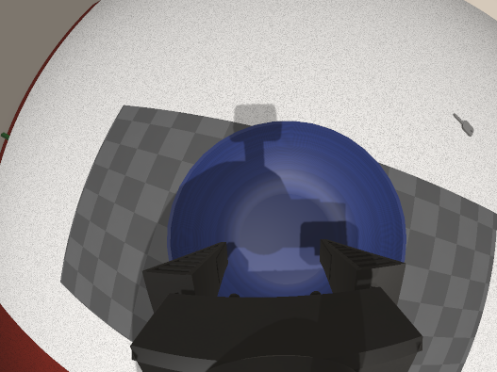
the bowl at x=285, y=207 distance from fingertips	1.6 inches
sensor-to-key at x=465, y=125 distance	8.0 inches
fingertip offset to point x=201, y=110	left 3.1 inches; up 5.1 inches; forward 3.0 inches
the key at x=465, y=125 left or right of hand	right
